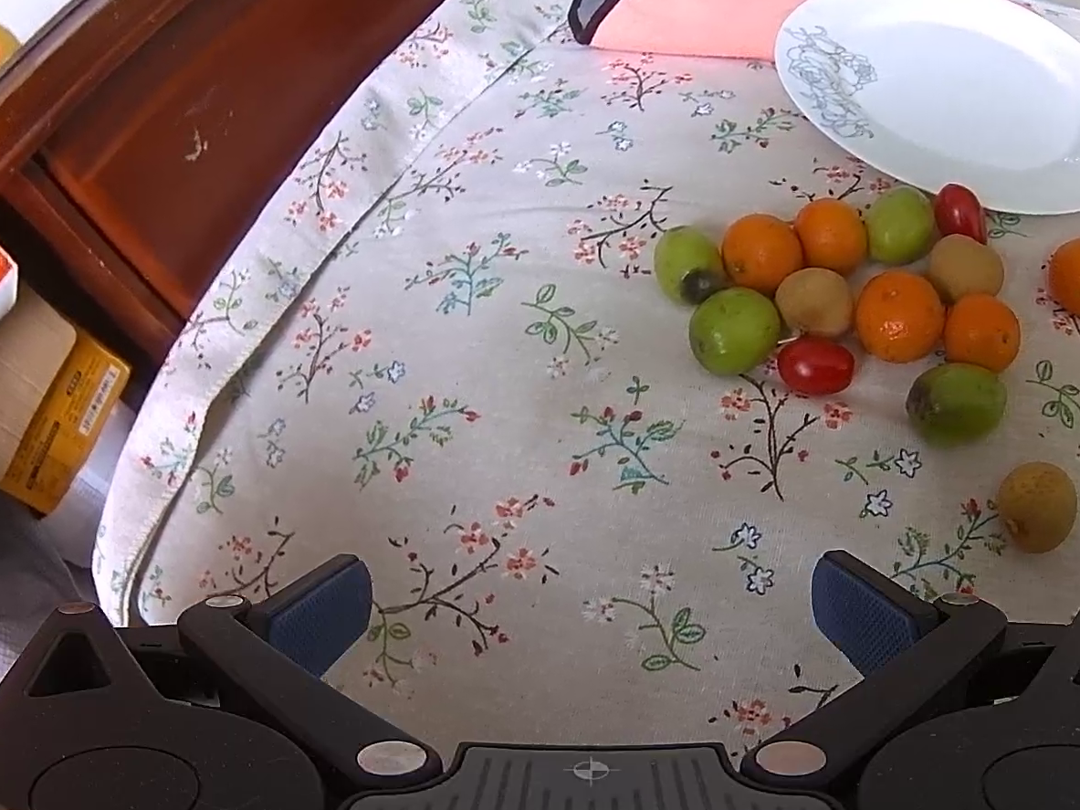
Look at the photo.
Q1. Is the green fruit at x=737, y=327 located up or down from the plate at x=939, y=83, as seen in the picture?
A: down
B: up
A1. A

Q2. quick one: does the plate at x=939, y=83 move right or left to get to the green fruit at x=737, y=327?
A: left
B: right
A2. A

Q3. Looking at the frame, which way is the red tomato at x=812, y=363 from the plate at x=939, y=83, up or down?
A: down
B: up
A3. A

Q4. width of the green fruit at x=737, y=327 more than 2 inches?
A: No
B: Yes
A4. A

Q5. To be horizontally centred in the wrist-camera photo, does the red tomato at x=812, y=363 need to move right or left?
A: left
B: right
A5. A

